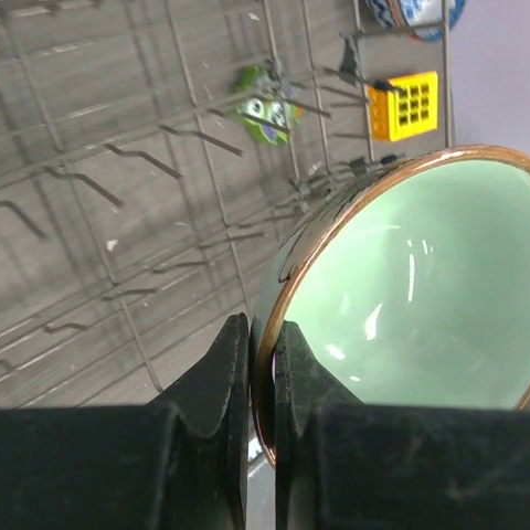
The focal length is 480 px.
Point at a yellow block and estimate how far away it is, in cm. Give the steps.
Position in the image: (403, 110)
Edges: (400, 77), (410, 136)
Apparent size = sqrt((410 - 400)^2 + (136 - 77)^2) = 60 px
Physical size ≈ 6.7 cm
Distance from the camera = focal length * physical size / apparent size = 480 * 6.7 / 60 = 53.6 cm
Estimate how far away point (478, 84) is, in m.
0.650
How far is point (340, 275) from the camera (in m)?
0.170
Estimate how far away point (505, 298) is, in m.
0.174
